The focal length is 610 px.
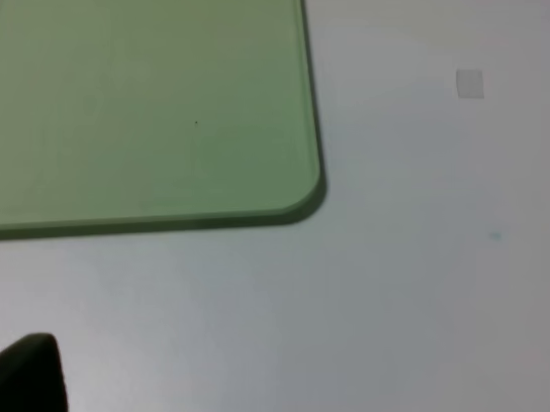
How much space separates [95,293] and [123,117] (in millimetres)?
141

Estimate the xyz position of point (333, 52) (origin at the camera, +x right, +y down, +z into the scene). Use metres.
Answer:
(0.047, -0.125, 0.501)

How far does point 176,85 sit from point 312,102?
10.7cm

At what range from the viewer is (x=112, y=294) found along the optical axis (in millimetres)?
389

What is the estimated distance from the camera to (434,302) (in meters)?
0.39

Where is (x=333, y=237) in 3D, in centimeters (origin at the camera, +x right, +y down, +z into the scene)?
(3.9, 2.1, 41.0)

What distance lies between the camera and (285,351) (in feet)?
1.21

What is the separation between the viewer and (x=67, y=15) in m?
0.52

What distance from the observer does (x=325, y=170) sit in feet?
1.44

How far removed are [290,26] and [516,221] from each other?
0.24 m

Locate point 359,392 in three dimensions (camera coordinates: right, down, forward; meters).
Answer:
(0.049, 0.108, 0.356)

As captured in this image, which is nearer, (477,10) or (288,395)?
(288,395)

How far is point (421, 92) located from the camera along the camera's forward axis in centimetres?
47.7

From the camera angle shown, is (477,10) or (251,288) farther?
(477,10)

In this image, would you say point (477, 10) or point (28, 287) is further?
point (477, 10)

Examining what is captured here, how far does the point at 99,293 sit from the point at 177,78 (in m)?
0.18

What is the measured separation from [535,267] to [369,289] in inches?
4.29

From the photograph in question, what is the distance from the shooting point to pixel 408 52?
0.50 meters

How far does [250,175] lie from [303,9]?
17.8 cm

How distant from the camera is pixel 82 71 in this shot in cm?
48.7

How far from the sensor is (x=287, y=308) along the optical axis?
38.4cm
